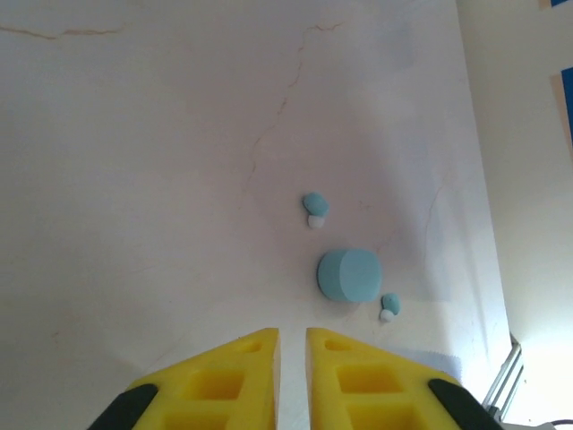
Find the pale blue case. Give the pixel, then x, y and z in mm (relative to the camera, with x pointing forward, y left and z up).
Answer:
[349, 273], at (262, -47, -44)

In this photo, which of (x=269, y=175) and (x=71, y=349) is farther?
(x=269, y=175)

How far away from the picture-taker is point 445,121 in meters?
0.523

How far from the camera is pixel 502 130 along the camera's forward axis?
0.664 meters

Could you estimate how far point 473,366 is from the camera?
490mm

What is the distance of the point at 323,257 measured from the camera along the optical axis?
0.903 ft

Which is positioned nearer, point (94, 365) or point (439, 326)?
point (94, 365)

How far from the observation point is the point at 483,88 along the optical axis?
26.69 inches

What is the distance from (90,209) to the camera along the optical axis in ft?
0.534

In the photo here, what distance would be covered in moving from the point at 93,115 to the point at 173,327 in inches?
4.47

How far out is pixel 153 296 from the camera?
0.179 m

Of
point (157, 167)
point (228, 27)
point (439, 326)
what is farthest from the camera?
point (439, 326)

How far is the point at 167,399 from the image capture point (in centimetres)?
5.9

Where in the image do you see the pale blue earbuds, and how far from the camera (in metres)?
[314, 206], 0.264 metres

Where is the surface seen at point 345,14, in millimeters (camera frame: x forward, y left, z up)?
(349, -58, 199)

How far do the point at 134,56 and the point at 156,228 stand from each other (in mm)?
92

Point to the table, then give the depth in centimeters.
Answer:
[134,179], 17.9 centimeters

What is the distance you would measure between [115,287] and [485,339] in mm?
567

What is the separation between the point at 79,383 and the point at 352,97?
30.7 centimetres

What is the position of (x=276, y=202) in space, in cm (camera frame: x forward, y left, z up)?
(24.9, 0.8, 0.8)
